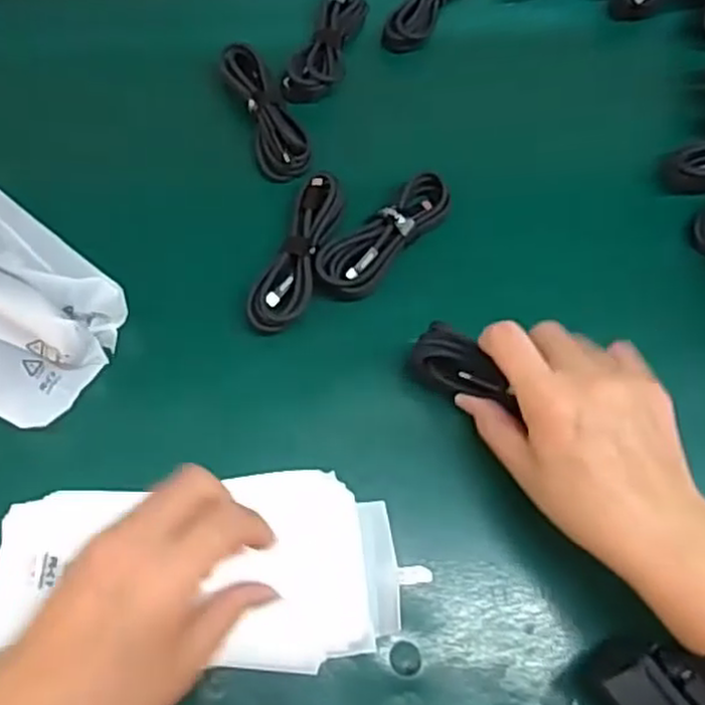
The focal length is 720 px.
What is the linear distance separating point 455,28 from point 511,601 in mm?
416

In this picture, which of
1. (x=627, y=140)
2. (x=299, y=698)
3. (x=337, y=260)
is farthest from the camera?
(x=627, y=140)

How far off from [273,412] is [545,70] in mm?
334

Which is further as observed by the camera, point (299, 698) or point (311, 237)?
point (311, 237)

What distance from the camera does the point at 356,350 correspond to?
1.613ft

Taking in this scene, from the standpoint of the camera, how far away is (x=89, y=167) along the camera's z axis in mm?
562

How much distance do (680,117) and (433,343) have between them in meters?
0.278

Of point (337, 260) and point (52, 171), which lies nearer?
point (337, 260)

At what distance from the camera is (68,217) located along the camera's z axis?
55.4cm

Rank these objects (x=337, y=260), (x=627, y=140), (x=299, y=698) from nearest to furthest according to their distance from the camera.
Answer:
1. (x=299, y=698)
2. (x=337, y=260)
3. (x=627, y=140)

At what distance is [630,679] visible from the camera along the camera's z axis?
368 millimetres

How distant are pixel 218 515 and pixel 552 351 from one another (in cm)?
19.3

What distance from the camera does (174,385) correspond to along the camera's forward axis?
475mm

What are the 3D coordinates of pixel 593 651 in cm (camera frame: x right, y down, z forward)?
(11.9, 15.0, 40.5)

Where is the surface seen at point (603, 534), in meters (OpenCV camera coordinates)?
(0.113, 0.083, 0.367)

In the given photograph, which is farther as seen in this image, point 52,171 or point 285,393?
point 52,171

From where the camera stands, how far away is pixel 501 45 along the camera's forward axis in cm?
57.2

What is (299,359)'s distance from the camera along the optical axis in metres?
0.491

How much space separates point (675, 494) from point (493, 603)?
0.359ft

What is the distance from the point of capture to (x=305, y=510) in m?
0.408

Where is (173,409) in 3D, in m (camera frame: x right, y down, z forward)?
(-0.121, 0.038, 0.476)

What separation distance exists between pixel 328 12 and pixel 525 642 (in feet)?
1.400

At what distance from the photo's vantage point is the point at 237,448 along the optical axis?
486 millimetres
